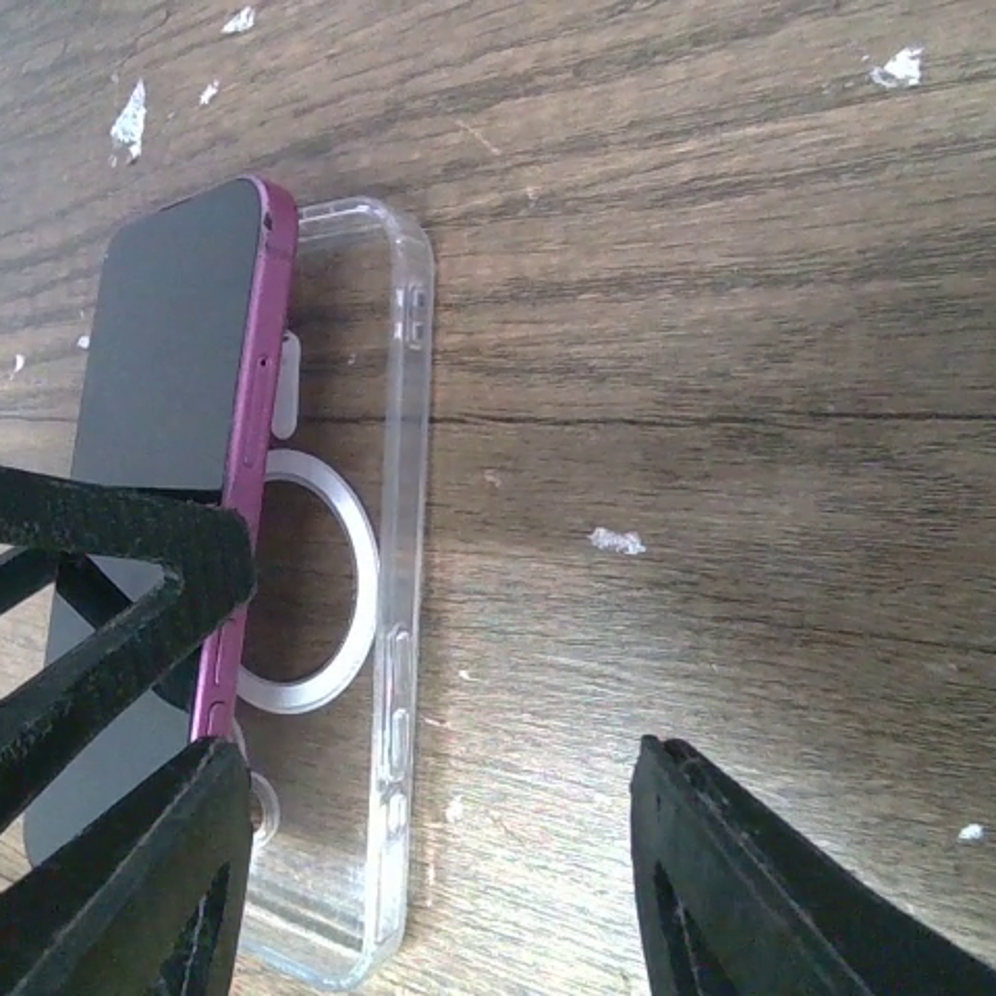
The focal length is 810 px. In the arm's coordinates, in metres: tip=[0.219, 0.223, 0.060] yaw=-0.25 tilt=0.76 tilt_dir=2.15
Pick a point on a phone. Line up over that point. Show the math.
Phone: pixel (198, 270)
Spot straight below the gripper: (606, 716)
Error right in the image ≈ -0.069 m
Error up in the image ≈ 0.080 m
Image right, in the arm's axes = (cos(yaw), sin(yaw)) = (cos(-0.25), sin(-0.25)) = (0.969, -0.247)
Image up, in the arm's axes = (-sin(yaw), cos(yaw)) = (0.247, 0.969)
Move = error right × image right + error up × image up = -0.069 × (0.969, -0.247) + 0.080 × (0.247, 0.969) = (-0.047, 0.095) m
New position = tip + move = (0.219, 0.223) + (-0.047, 0.095) = (0.172, 0.318) m
Distance to move = √((-0.047)² + 0.095²) = 0.106 m
Lined up to begin with (within 0.02 m)? 0.106 ≥ 0.02, so no
